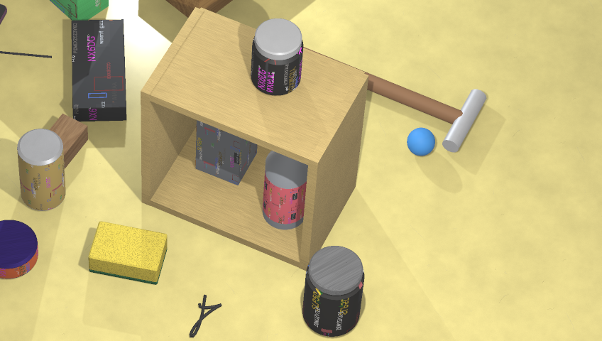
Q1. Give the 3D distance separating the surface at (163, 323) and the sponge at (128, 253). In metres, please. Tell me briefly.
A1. ~0.11 metres

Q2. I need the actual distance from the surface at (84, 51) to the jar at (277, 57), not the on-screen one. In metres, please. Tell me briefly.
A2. Close to 0.50 metres.

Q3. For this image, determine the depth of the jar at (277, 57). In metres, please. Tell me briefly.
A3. Close to 3.18 metres.

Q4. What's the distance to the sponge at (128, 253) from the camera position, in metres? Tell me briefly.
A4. Around 3.36 metres.

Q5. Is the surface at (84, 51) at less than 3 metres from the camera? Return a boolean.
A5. False

